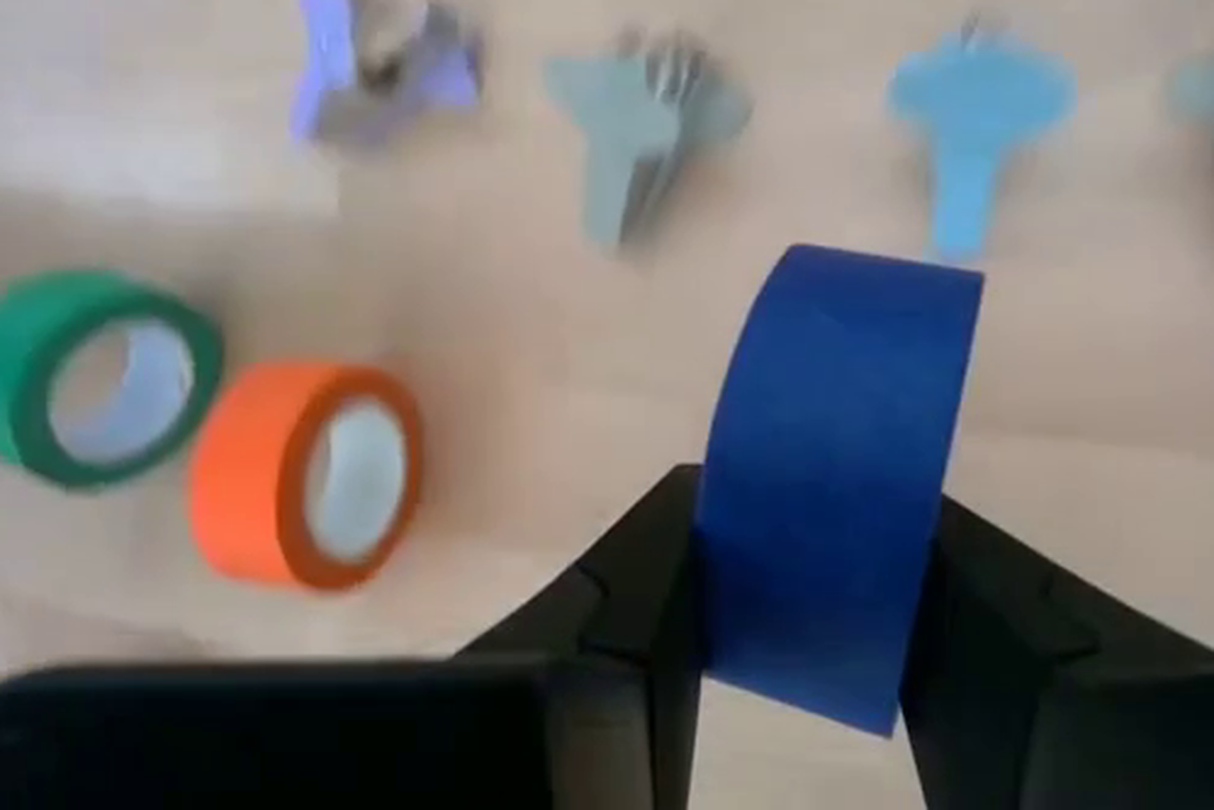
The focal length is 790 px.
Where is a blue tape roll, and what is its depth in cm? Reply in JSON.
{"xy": [838, 407], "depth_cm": 8.2}
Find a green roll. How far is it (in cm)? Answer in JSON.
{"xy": [15, 344], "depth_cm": 20.2}
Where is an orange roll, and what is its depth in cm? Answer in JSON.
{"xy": [302, 485], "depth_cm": 19.0}
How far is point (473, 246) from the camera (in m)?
0.236
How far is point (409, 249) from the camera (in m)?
0.240
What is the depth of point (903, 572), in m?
0.080
